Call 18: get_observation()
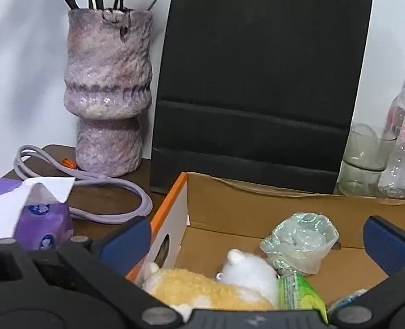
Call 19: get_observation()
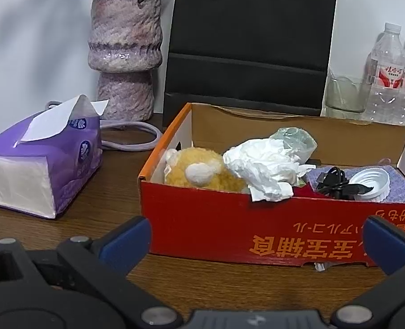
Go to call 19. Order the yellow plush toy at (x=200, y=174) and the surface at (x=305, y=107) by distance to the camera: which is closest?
yellow plush toy at (x=200, y=174)
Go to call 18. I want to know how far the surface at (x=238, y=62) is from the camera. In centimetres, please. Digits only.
39.0
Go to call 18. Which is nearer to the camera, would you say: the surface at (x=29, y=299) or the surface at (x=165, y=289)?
surface at (x=29, y=299)
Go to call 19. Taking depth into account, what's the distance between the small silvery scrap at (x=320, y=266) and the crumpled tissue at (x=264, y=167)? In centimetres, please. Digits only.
9.9
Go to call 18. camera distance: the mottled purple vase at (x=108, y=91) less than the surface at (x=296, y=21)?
no
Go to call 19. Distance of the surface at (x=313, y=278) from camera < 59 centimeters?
yes
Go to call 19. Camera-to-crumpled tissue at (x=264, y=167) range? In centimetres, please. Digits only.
23.4
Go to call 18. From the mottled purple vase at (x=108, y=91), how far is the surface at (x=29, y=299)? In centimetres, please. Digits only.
38.5
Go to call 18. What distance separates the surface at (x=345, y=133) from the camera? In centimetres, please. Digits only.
39.1
